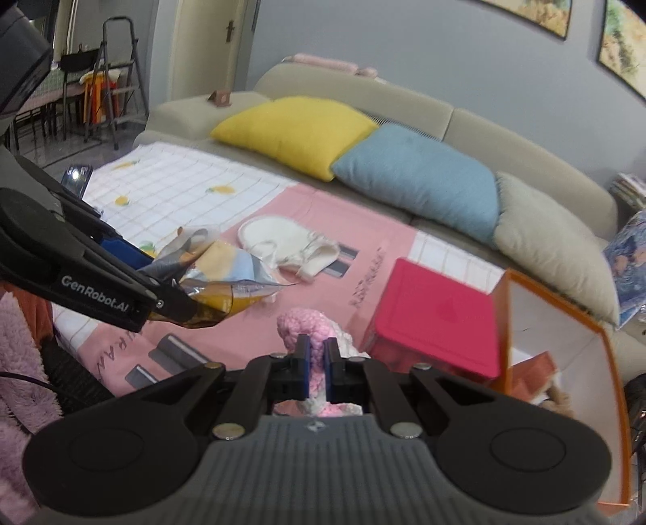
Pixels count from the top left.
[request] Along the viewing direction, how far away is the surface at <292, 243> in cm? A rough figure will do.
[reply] That's 48 cm.
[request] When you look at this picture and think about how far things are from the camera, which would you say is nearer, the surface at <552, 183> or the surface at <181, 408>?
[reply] Going with the surface at <181, 408>.
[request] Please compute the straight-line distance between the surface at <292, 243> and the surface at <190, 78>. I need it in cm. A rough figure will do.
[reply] 262 cm
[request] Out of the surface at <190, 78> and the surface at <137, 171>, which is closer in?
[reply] The closer one is the surface at <137, 171>.
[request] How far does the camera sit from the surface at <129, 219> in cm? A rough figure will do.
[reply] It's roughly 47 cm from the lens.
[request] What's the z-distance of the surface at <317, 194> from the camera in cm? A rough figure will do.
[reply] Close to 65 cm.
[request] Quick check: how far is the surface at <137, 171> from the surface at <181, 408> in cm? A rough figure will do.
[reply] 75 cm
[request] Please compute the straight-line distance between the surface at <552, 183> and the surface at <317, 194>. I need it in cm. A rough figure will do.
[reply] They're about 110 cm apart.
